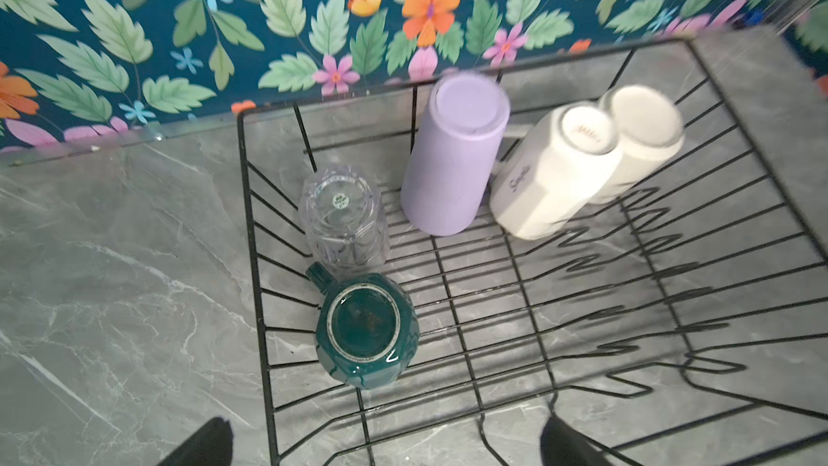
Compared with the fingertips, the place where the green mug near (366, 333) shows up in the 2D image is higher.
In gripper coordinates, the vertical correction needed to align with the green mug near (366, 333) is 4 cm down.
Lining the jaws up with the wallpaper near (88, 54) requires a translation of 31 cm left and 11 cm up.
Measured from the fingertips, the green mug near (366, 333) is 10 cm away.
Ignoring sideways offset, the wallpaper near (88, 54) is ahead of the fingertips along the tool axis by 31 cm.
